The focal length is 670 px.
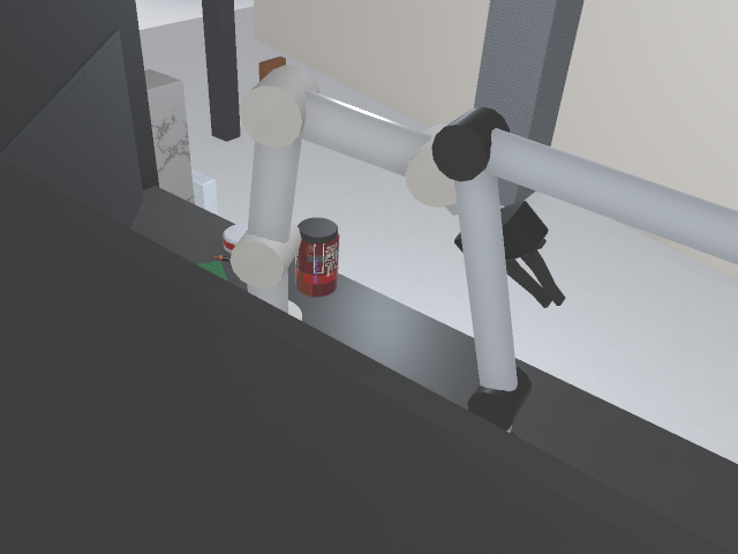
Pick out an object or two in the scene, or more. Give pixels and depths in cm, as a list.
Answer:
- jar (317, 257): 125.7 cm

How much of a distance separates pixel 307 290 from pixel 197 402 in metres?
0.798

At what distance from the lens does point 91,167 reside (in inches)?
42.01

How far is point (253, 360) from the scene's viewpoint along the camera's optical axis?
0.436 meters

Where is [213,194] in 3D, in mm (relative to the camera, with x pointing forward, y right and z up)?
(2675, -620, 330)

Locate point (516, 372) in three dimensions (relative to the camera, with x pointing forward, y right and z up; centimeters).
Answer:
(91.7, 20.1, -13.0)

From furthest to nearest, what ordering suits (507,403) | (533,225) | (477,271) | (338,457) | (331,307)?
(331,307) → (533,225) → (507,403) → (477,271) → (338,457)

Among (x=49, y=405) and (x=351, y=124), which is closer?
(x=49, y=405)

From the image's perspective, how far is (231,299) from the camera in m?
0.433

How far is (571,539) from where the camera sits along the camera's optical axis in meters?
0.331

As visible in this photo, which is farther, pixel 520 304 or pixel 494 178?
pixel 520 304

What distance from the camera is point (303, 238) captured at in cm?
124.7

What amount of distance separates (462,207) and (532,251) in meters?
0.212

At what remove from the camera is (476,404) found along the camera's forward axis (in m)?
0.925

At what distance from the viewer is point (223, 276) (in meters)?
1.314

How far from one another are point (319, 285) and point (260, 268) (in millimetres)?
223

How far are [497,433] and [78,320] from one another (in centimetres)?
39.1

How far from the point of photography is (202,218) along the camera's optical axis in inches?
60.65
